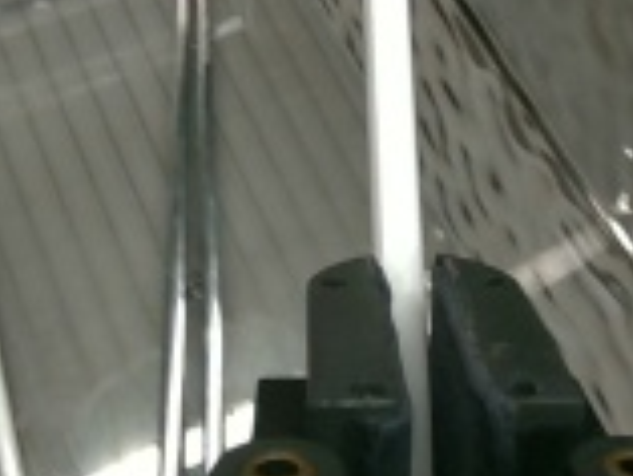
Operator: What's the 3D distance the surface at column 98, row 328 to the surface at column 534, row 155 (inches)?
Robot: 4.9
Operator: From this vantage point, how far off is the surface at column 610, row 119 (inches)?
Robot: 9.5
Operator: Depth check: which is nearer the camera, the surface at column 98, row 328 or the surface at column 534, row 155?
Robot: surface at column 534, row 155
